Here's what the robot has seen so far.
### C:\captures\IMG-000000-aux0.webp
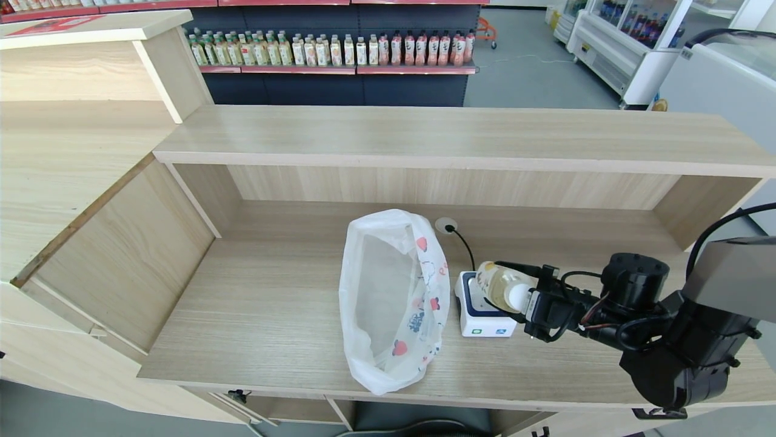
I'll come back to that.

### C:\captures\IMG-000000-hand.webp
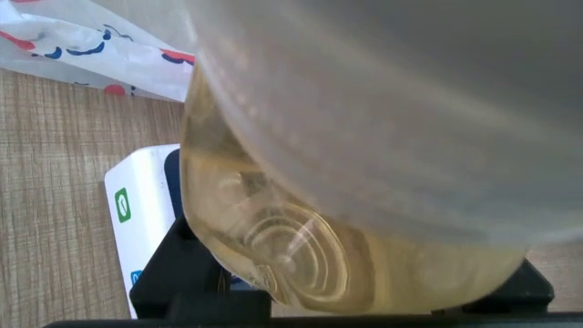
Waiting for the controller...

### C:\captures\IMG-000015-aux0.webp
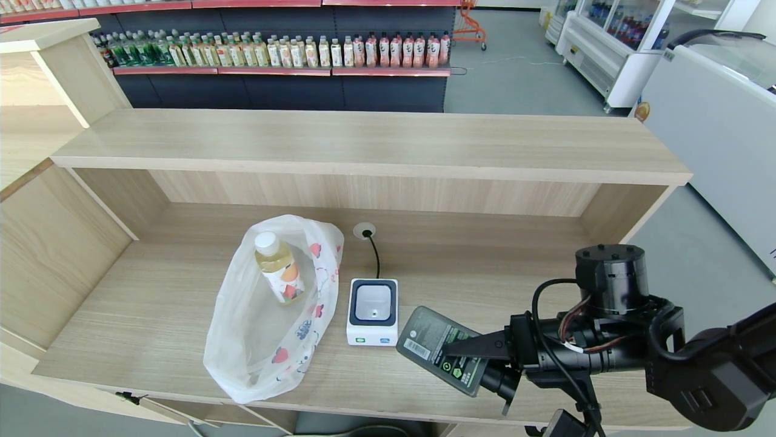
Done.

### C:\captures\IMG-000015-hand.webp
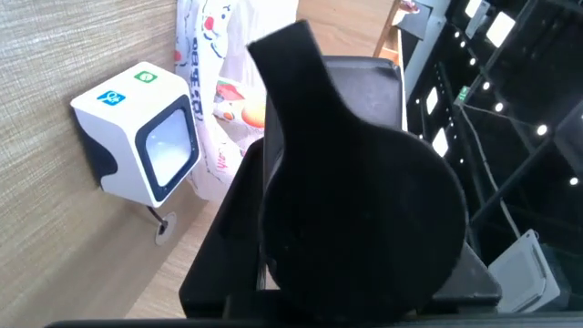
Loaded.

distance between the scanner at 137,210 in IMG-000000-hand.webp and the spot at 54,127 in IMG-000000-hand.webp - 3.1 in
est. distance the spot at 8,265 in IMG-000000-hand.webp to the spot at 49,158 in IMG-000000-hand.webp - 2.3 in
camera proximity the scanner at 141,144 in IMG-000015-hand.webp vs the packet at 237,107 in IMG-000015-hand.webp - The scanner
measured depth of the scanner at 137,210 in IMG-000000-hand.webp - 6.0 in
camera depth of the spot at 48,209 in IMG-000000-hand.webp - 6.2 in
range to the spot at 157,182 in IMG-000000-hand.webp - 5.8 in
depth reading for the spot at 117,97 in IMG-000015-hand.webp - 10.0 in
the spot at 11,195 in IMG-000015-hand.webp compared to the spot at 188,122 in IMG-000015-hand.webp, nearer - The spot at 11,195 in IMG-000015-hand.webp
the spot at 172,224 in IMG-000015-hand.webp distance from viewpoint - 20.3 in
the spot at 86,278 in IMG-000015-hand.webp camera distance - 13.4 in
